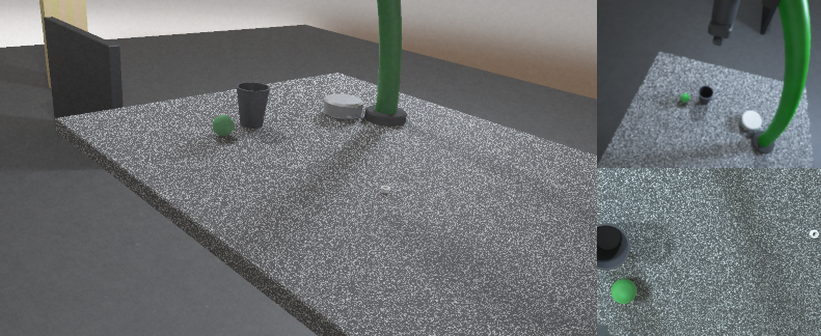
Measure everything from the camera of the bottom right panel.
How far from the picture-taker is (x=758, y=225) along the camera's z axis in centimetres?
56.1

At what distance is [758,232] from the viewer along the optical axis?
56.3 cm

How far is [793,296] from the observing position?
609mm

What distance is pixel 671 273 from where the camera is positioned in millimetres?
537

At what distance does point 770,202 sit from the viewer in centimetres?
55.7
